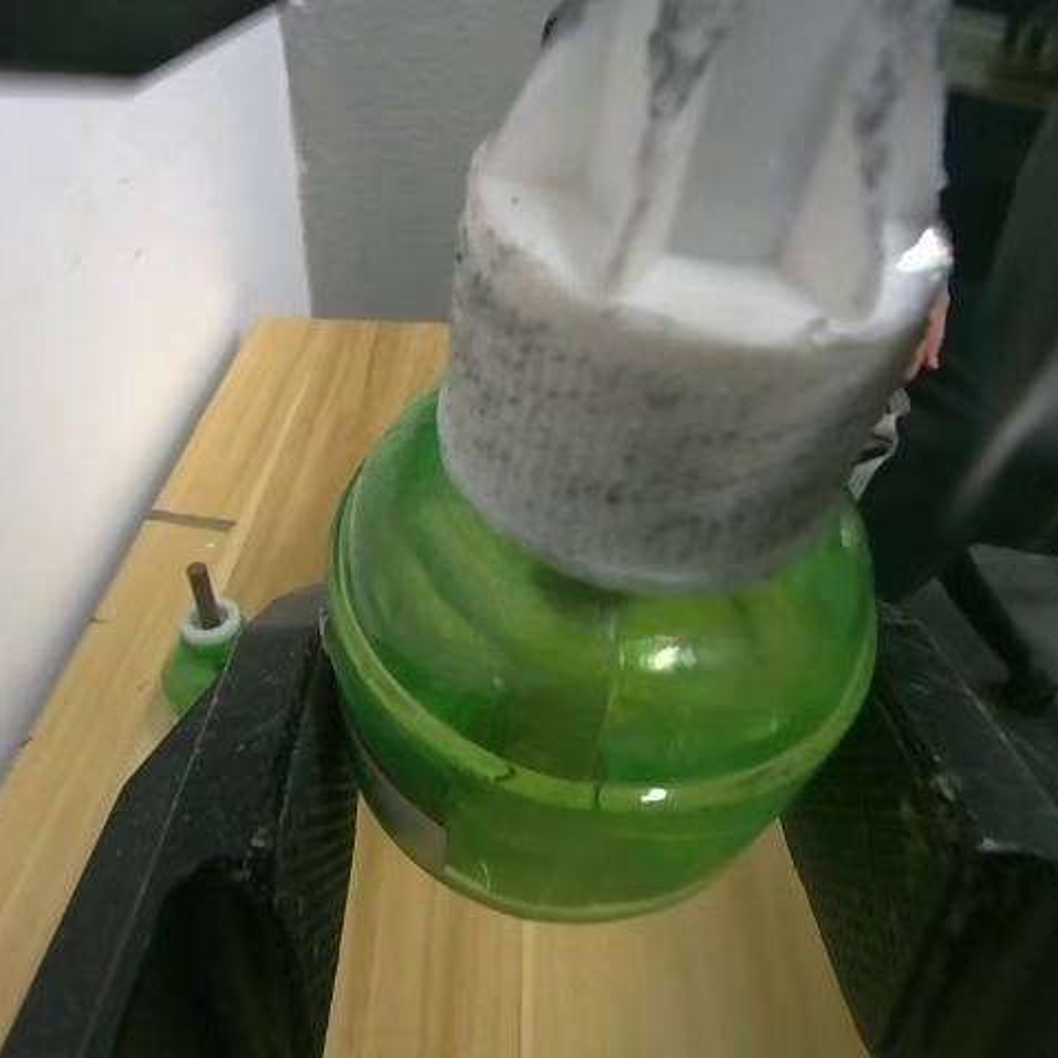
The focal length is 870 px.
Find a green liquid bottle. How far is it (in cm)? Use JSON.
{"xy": [571, 743], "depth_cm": 5.6}
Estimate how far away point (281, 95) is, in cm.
64.9
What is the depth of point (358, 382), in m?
0.529
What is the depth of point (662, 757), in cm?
5.7
